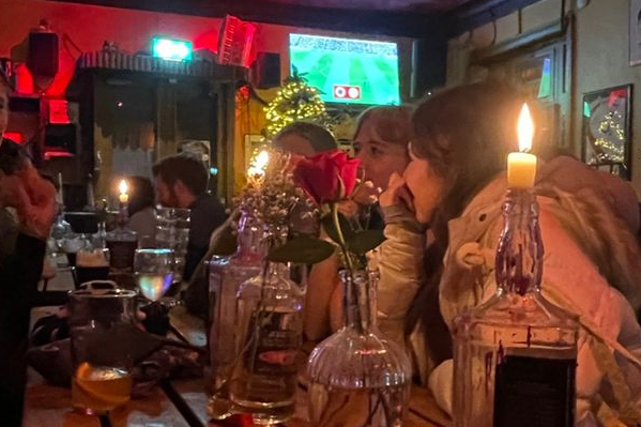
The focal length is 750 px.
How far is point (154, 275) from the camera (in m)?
1.129
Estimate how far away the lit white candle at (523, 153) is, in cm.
62.7
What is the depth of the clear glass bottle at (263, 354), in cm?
97.3
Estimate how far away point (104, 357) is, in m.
1.005
